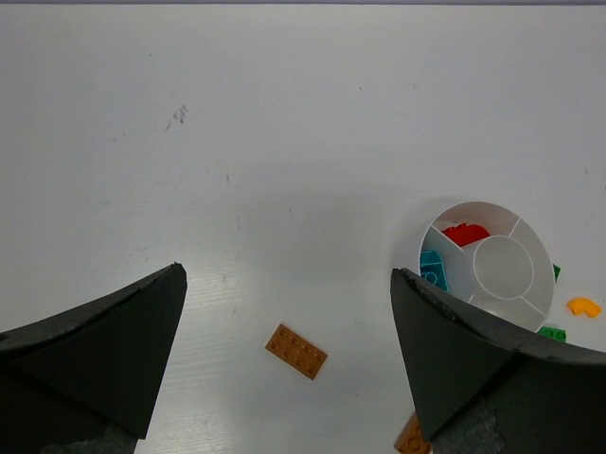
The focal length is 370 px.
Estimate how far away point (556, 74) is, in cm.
57.0
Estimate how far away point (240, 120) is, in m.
0.48
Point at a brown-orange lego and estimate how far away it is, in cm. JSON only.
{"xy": [285, 344], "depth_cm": 40.8}
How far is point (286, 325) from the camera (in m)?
0.42
